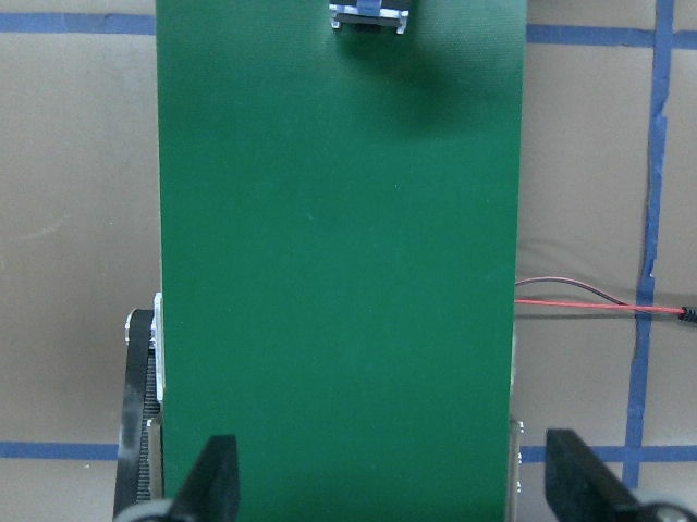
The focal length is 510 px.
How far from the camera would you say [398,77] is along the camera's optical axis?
7.96 inches

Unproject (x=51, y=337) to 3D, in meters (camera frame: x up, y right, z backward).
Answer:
(-0.043, -0.169, -0.285)

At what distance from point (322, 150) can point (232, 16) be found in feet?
0.206

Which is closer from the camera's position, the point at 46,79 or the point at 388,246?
the point at 388,246

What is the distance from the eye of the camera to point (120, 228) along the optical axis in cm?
28.0

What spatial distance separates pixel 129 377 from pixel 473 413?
15.7 cm

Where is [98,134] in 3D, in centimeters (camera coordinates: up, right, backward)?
(6.9, -13.7, -27.4)

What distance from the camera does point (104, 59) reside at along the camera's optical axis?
0.270 metres

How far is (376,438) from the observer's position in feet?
0.716

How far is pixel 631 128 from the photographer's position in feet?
0.910

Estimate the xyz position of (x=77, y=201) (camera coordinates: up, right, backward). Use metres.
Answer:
(0.033, -0.150, -0.278)

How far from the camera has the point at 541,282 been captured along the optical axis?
285mm

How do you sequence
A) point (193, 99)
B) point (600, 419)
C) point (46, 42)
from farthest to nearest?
1. point (600, 419)
2. point (46, 42)
3. point (193, 99)

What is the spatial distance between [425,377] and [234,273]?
0.300 ft

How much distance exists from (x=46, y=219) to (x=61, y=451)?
0.441ft

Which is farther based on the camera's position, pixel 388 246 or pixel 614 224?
pixel 614 224

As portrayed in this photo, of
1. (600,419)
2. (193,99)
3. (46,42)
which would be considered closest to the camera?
(193,99)

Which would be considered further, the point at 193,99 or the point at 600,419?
the point at 600,419

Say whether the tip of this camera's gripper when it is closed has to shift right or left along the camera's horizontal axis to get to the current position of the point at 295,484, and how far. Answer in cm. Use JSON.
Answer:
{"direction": "left", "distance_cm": 3.6}

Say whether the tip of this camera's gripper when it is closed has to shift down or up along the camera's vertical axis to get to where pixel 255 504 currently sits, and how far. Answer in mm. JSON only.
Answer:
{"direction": "down", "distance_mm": 49}

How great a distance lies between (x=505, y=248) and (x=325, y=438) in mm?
111

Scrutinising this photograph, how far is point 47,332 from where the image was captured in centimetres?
28.5

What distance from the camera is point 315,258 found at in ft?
0.688

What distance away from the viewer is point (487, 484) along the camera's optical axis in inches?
8.64

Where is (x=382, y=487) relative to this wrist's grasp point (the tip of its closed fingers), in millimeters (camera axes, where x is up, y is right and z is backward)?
(-41, 2, -61)

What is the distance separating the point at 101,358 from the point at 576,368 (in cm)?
27.1

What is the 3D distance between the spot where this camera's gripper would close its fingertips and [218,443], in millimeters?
53
